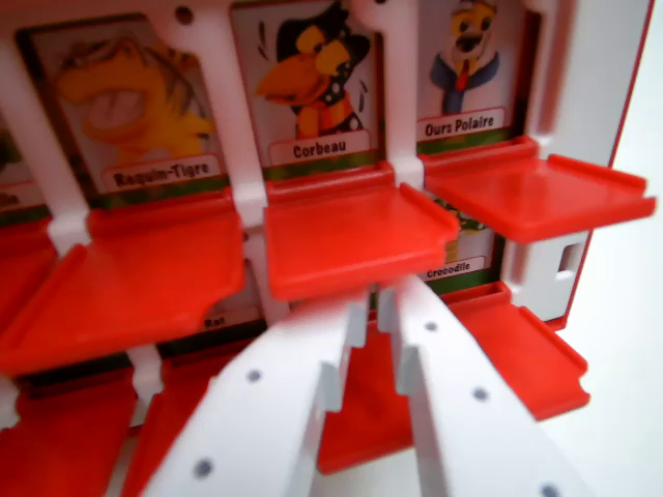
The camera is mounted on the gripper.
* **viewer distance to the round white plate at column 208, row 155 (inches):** No round white plate visible
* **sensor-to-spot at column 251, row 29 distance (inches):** 2.4
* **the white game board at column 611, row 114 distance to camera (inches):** 2.9
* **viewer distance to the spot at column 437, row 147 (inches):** 3.1
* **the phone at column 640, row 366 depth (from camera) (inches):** Not in view
